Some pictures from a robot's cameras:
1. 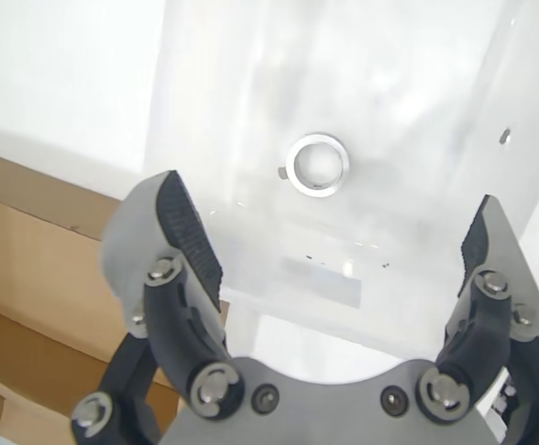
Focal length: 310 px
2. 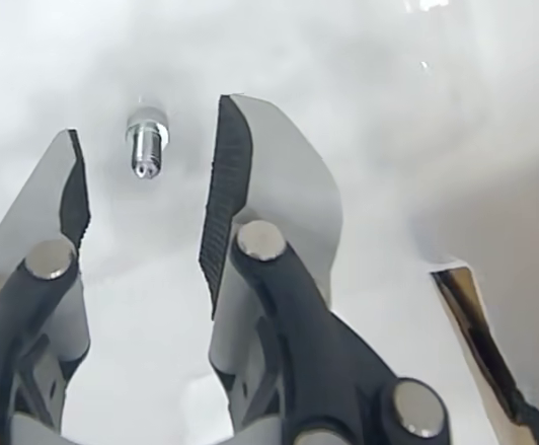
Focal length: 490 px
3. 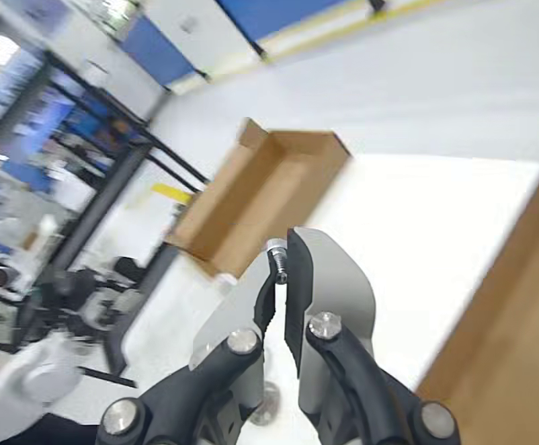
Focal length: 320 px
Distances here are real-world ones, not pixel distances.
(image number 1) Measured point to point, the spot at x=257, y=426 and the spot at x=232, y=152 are 8.8 inches apart.
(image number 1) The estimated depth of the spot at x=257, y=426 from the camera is 2.4 inches.
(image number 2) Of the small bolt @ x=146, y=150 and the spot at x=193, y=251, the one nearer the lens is the small bolt @ x=146, y=150.
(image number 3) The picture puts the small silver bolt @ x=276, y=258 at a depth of 4.9 inches.
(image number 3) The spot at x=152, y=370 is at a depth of 25.1 inches.
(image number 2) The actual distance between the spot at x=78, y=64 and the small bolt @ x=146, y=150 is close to 1.2 inches.
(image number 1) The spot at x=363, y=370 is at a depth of 12.6 inches.
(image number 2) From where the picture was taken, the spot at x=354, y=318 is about 8.8 inches away.
